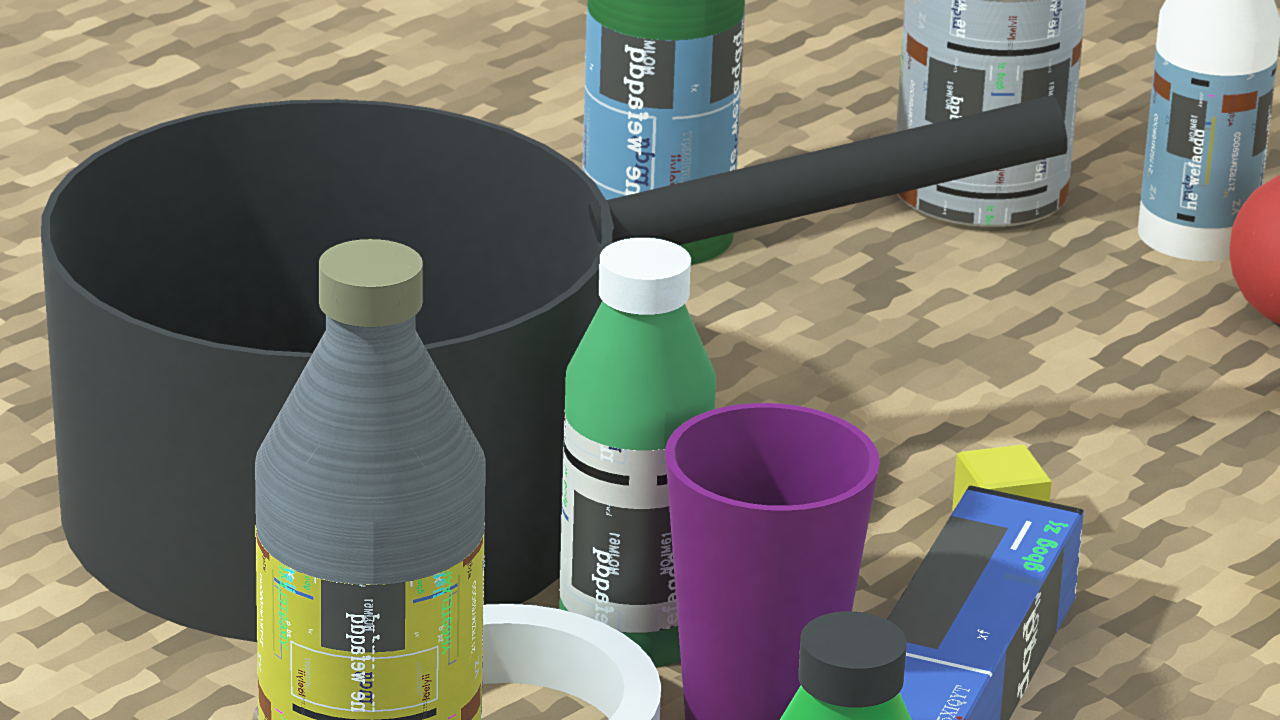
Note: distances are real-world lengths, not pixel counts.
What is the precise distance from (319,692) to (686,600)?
0.532ft

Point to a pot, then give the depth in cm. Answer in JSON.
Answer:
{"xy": [248, 276], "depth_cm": 155.4}

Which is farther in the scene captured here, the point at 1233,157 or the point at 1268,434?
the point at 1233,157

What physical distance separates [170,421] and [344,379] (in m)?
0.20

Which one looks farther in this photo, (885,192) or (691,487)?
(885,192)

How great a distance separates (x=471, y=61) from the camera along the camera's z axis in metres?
1.84

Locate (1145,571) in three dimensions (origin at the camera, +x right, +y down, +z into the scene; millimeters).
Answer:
(181, 76, 1476)

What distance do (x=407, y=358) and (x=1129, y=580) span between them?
37.4cm

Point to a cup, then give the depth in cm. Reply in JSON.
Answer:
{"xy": [761, 550], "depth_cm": 131.2}

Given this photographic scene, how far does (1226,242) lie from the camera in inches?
66.53

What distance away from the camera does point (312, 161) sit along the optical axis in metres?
1.54

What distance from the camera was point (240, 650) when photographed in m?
1.41

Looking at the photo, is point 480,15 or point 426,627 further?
point 480,15

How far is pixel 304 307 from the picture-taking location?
61.68 inches

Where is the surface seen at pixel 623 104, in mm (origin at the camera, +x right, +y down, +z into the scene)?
(-7, -102, 1641)

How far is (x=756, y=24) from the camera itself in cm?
188.7

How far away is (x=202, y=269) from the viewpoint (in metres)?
1.54

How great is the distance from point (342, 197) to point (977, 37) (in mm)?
283

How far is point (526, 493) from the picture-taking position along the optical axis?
1422mm
